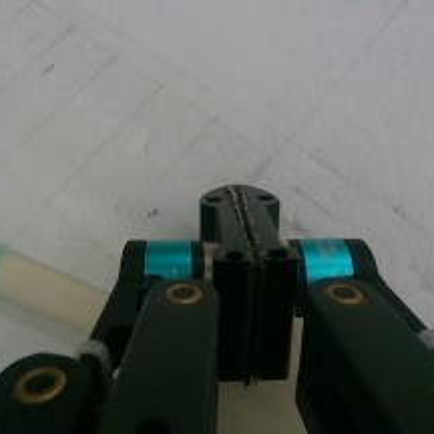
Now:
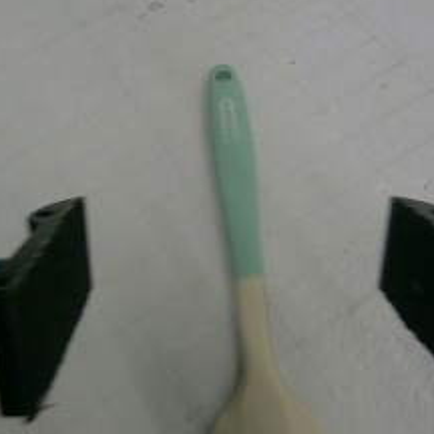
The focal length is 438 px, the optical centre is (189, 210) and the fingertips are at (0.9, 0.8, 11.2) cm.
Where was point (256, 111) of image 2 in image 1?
out of view
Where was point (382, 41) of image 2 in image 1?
[43, 2]
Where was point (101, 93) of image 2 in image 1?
out of view
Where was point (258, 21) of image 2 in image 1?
out of view
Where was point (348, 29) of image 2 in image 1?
out of view
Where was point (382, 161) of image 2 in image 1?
[54, 185]
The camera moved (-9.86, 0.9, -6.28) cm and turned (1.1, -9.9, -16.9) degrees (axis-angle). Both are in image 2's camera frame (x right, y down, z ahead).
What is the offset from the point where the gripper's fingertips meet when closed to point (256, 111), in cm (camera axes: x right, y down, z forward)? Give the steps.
In image 1: out of view, so can't triangulate
Estimated depth ≈ 20.7 cm
Right of the camera = (x − centre x) × depth ÷ focal length = (256 − 189) × 20.7 ÷ 438 = 3.2 cm
Down from the camera = (y − centre y) × depth ÷ focal length = (111 − 210) × 20.7 ÷ 438 = -4.7 cm
From the fingertips = (right, down, depth) − fingertips = (3.2, -4.7, 20.7) − (0.9, 0.8, 11.2) = (2.3, -5.5, 9.5) cm
Between the fingers? no
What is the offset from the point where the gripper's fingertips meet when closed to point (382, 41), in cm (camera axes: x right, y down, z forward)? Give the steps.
In image 1: (43, 2)
Lens distortion: small
Corrected for the turn = (43, 2) rotated by (-1.1, 9.9, 16.9) degrees = (185, -3)
Shift in x = 185 − 382 = -197 px
Pixels from centre = 185 − 189 = -4 px
Depth = (focal length × move right − pixels from centre × move ahead) ÷ shift = (438 × (-9.86) − (-4) × (-6.28)) ÷ (-197) = (-4318.68 − 25.12) ÷ (-197) = -4343.8 ÷ (-197) = 22.0 cm
Right of the camera ≈ 9.9 cm
Down from the camera ≈ -8.6 cm
From the fingertips = (right, down, depth) − fingertips = (9.9, -8.6, 22.0) − (0.9, 0.8, 11.2) = (9.0, -9.4, 10.8) cm
Between the fingers? no
